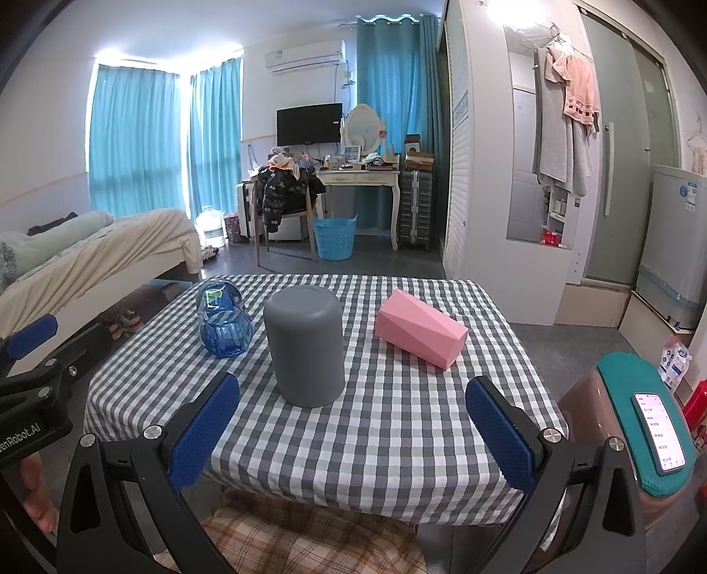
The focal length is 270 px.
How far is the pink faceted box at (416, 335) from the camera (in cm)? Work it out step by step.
Real size ≈ 5.7 cm
Edge pixels: (408, 351), (432, 307)
Size in the image = √((432 − 408)² + (351 − 307)²) = 50 px
Depth = focal length × real size ÷ size in the image = 270 × 5.7 ÷ 50 = 30.8 cm
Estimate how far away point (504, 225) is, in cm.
108.4
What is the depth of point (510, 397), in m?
0.24
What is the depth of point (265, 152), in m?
2.71
